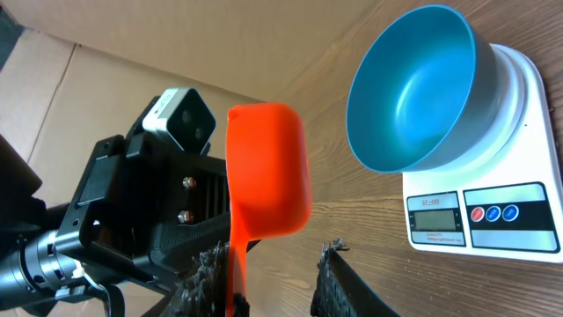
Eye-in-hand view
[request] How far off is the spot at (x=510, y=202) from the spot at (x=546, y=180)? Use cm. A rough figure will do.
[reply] roughly 3cm
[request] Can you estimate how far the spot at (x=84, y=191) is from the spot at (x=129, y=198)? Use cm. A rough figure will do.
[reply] roughly 2cm
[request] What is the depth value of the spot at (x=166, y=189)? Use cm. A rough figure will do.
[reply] roughly 15cm
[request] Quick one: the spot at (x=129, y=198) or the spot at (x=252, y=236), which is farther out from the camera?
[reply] the spot at (x=129, y=198)
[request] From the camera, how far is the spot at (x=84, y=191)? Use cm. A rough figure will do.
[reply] roughly 13cm
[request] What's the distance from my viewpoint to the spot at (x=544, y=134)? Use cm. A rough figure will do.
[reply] roughly 23cm
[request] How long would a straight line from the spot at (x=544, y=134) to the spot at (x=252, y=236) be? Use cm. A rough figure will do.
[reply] roughly 27cm
